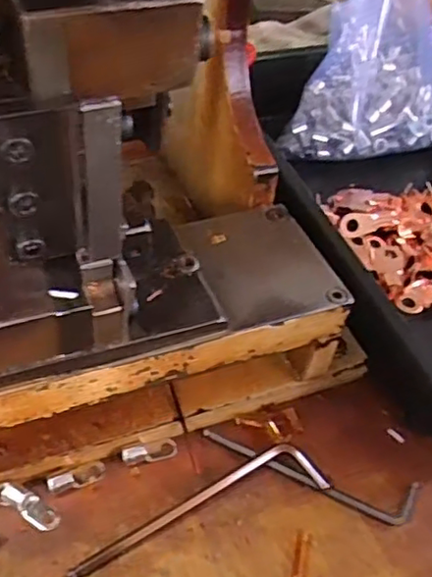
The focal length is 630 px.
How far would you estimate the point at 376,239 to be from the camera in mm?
501

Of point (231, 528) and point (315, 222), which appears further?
point (315, 222)

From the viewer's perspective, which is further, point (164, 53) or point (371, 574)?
point (371, 574)

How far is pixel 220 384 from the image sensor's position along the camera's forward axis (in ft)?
1.228

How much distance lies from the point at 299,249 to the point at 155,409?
4.86 inches

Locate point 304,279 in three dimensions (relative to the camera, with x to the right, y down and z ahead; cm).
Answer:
(4.8, -0.5, 35.0)

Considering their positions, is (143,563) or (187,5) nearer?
(187,5)

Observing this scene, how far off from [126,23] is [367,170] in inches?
16.72

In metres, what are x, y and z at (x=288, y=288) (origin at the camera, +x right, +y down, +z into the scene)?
(0.038, 0.000, 0.342)

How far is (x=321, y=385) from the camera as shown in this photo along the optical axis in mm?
395

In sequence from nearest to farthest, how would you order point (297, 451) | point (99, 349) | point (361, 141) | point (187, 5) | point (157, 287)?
point (187, 5), point (99, 349), point (157, 287), point (297, 451), point (361, 141)

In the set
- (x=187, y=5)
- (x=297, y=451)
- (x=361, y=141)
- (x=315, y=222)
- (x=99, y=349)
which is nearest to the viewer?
(x=187, y=5)

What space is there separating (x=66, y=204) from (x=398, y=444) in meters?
0.259

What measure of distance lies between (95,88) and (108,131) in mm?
17

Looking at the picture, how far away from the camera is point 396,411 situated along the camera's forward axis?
389 millimetres

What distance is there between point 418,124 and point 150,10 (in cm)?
43.0

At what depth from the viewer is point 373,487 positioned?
1.182 ft

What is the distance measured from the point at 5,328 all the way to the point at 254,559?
0.576 feet

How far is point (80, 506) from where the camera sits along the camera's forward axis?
1.079 feet

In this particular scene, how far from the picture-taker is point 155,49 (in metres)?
0.197

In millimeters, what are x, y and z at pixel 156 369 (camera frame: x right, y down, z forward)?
(-30, 40, 311)

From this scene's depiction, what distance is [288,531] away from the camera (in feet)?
1.093

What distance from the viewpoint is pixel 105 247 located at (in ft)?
0.803
